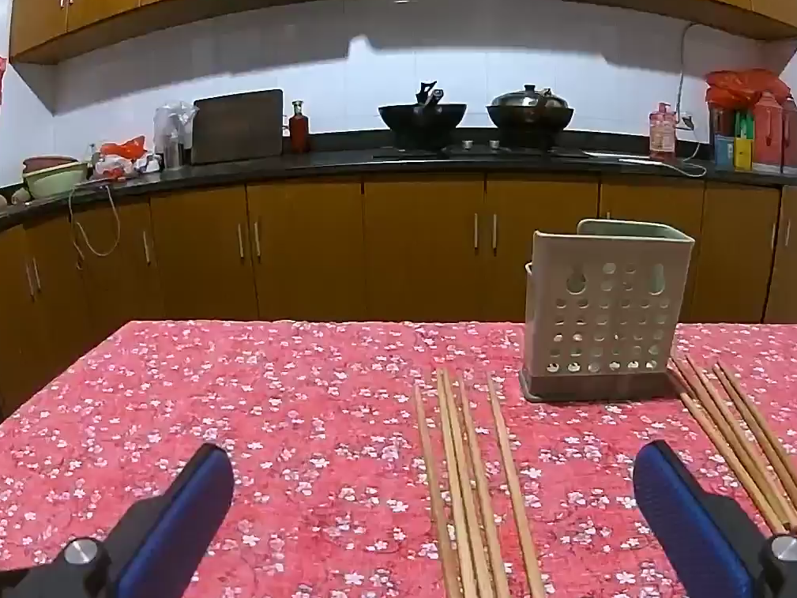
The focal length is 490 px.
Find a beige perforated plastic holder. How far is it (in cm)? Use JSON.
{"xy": [603, 313], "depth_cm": 36.5}
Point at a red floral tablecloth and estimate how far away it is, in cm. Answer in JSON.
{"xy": [280, 400], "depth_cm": 39.7}
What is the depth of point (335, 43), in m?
1.756
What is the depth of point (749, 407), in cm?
35.8
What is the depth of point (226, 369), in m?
0.443
